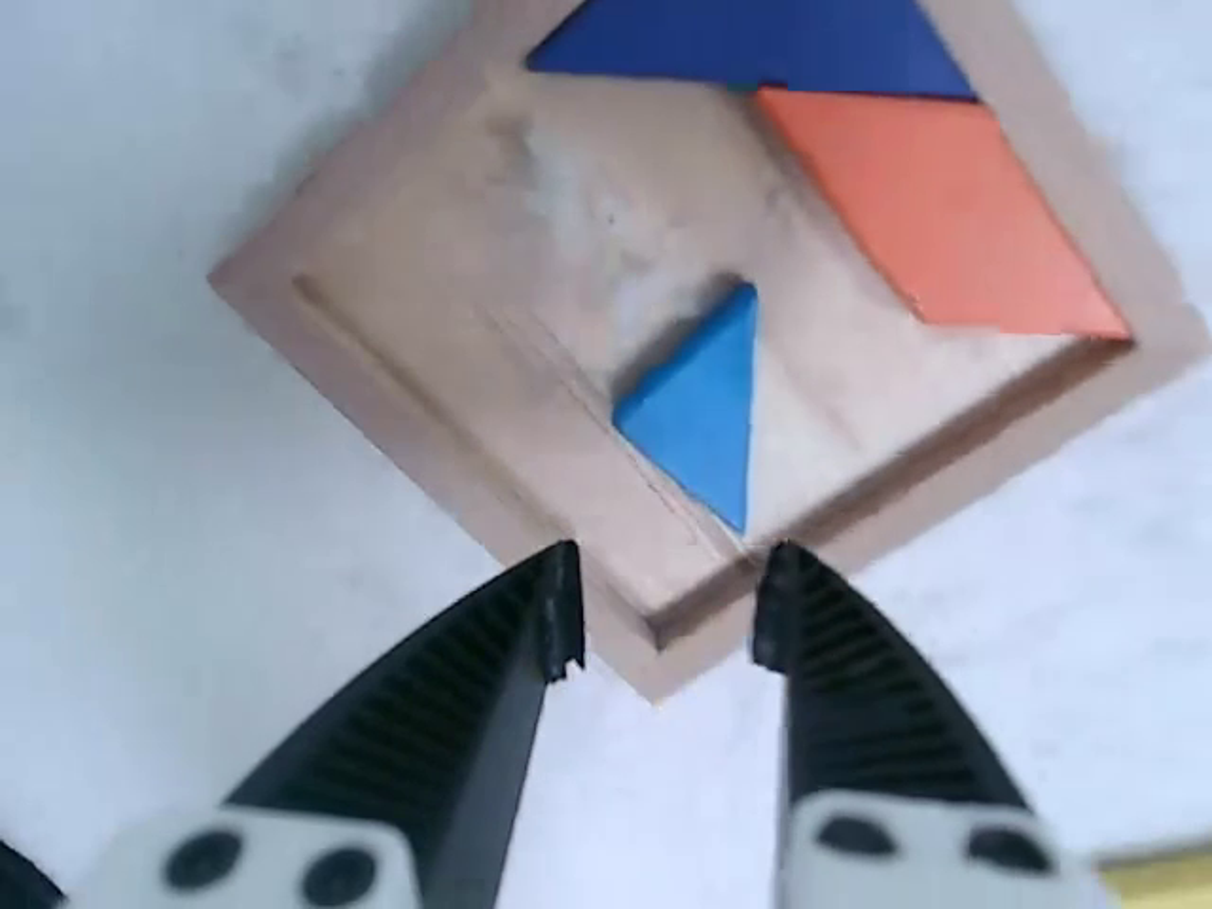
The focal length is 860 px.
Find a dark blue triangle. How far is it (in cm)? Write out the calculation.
Location: (758, 48)
Edges: (551, 33), (946, 50)
Span in pixels = sqrt((946 - 551)**2 + (50 - 33)**2) = 395 px
Actual span ~ 6.5 cm
Distance = focal length * actual span / span in pixels = 860 * 6.5 / 395 = 14.2 cm
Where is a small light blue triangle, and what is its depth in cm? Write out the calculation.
Location: (701, 402)
Edges: (616, 402), (751, 409)
Span in pixels = sqrt((751 - 616)**2 + (409 - 402)**2) = 135 px
Actual span ~ 2.6 cm
Distance = focal length * actual span / span in pixels = 860 * 2.6 / 135 = 16.6 cm
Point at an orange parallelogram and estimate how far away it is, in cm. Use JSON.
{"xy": [938, 190], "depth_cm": 15.0}
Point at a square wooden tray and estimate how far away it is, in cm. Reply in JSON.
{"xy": [434, 455], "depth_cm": 17.5}
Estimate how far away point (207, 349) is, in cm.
16.7
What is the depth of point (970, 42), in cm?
14.2
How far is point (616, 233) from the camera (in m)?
0.16
